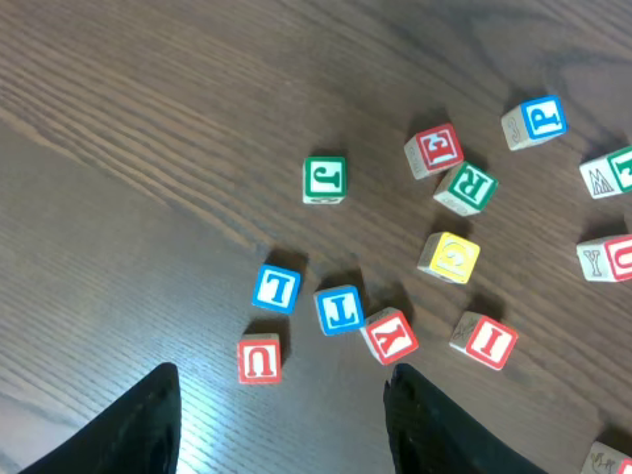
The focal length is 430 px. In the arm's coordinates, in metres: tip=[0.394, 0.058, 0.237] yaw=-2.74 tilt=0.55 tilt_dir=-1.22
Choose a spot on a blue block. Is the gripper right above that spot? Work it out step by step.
Blue block: at (278, 282)
Spot straight below the gripper: (269, 311)
Offset right in the picture: about 0.007 m
Offset up in the picture: about 0.021 m
Picture right, in the arm's axes = (cos(yaw), sin(yaw)) = (cos(-2.74), sin(-2.74)) = (-0.920, -0.391)
Picture up, in the arm's axes = (-sin(yaw), cos(yaw)) = (0.391, -0.920)
Move = offset right * picture right + offset up * picture up = 0.007 * (-0.920, -0.391) + 0.021 * (0.391, -0.920) = (0.002, -0.022) m
New position = tip + move = (0.394, 0.058) + (0.002, -0.022) = (0.396, 0.036) m
Length of the move = sqrt(0.002^2 + (-0.022)^2) = 0.022 m
Lined up (within 0.02 m)? 0.022 >= 0.02, so no
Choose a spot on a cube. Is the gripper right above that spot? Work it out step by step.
Cube: at (535, 120)
Spot straight below the gripper: (269, 311)
Offset right in the picture: about 0.199 m
Offset up in the picture: about 0.144 m
Picture right, in the arm's axes = (cos(yaw), sin(yaw)) = (cos(-2.74), sin(-2.74)) = (-0.920, -0.391)
Picture up, in the arm's axes = (-sin(yaw), cos(yaw)) = (0.391, -0.920)
Move = offset right * picture right + offset up * picture up = 0.199 * (-0.920, -0.391) + 0.144 * (0.391, -0.920) = (-0.127, -0.210) m
New position = tip + move = (0.394, 0.058) + (-0.127, -0.210) = (0.267, -0.152) m
Length of the move = sqrt((-0.127)^2 + (-0.210)^2) = 0.245 m
Lined up (within 0.02 m)? 0.245 >= 0.02, so no
